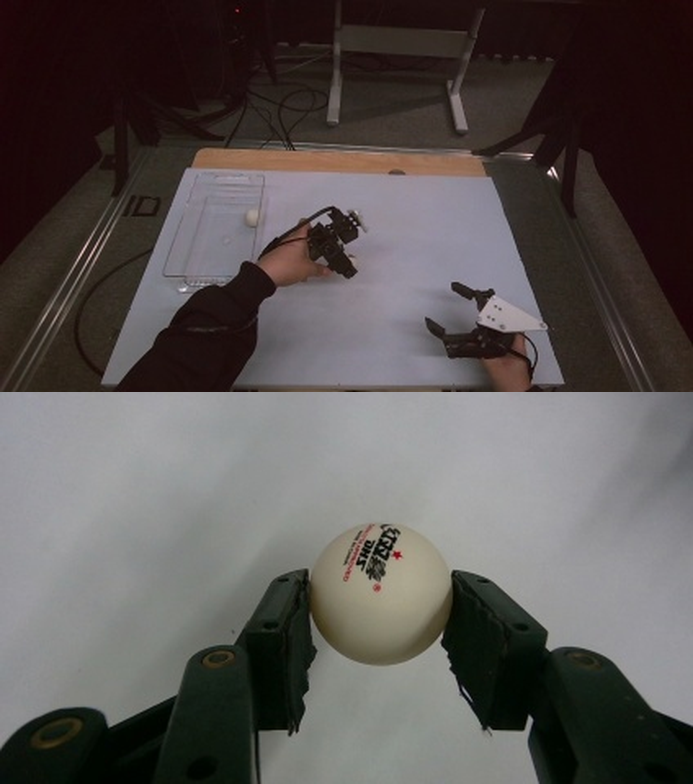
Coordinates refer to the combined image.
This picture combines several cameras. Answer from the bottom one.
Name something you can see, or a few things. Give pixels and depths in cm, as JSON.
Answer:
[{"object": "ball", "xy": [380, 592], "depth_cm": 8.5}]

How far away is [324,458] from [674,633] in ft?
0.69

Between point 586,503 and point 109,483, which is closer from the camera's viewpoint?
point 109,483

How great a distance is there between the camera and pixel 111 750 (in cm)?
5.9

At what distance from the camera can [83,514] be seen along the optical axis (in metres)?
0.17

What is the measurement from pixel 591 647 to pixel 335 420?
179 mm

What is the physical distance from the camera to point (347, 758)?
17.4 cm

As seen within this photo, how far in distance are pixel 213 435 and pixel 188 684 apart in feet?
0.48

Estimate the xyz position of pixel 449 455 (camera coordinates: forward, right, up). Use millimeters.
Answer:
(183, 55, 69)

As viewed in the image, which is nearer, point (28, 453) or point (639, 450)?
point (28, 453)

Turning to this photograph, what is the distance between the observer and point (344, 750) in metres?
0.17

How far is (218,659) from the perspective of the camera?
0.07 meters

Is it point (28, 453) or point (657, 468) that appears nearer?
point (28, 453)

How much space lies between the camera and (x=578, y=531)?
18.8 centimetres

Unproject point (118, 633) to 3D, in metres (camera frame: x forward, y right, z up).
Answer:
(0.165, -0.106, -0.021)

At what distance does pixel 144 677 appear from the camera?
16.6cm

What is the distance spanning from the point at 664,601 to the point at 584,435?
10.1cm

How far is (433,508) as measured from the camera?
181mm
